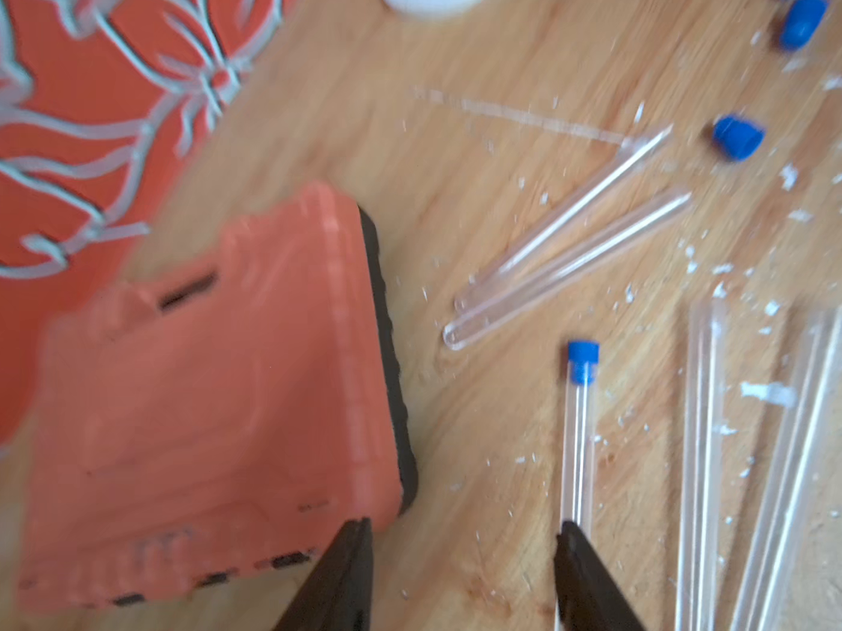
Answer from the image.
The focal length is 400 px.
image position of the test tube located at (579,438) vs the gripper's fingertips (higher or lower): higher
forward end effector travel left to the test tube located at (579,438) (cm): 10
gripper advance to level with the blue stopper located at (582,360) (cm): 11
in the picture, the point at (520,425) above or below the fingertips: above
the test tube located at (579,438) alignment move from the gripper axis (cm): right: 6, down: 6
